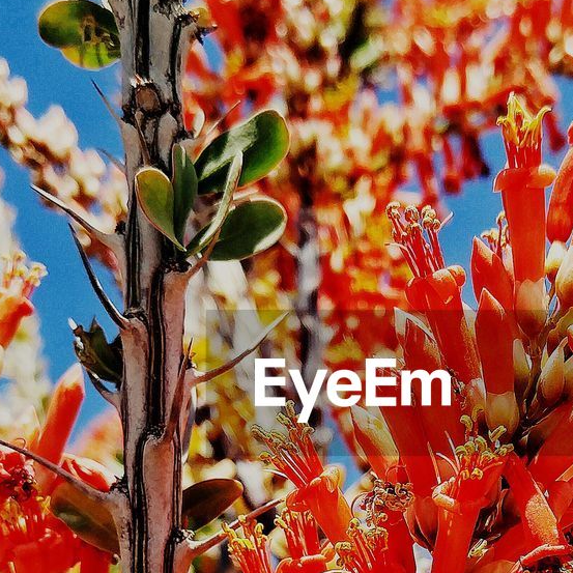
**Question:** Longest side of the slender flower tube at column 525, row 211 — how long? Report lengths in centimetres.
**Answer:** 2.8 centimeters

**Question:** How broad is the slender flower tube at column 525, row 211? Report lengths in centimetres.
**Answer:** 0.5 centimeters

**Question:** Give me the depth of the slender flower tube at column 525, row 211. Report lengths in centimetres.
**Answer:** 18.6 centimeters

